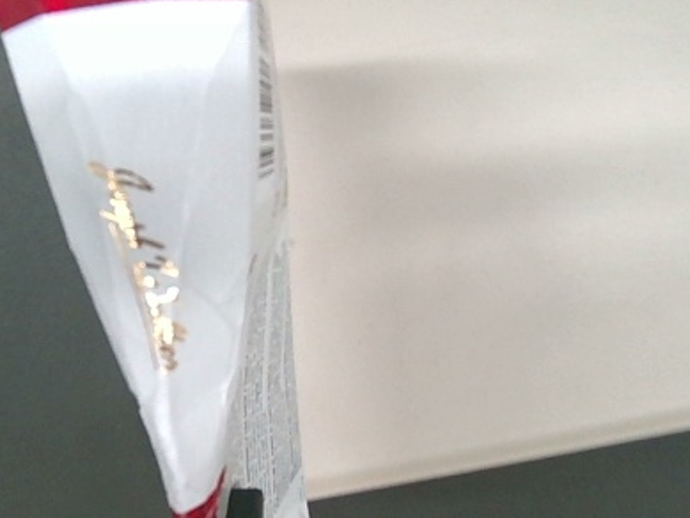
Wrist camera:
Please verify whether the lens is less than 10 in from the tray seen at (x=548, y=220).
Nope

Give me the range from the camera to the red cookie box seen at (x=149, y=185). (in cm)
10.9 cm

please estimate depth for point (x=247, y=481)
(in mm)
150 mm

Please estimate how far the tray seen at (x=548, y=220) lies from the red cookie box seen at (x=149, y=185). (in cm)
28.3 cm

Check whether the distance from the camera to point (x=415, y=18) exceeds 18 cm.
Yep

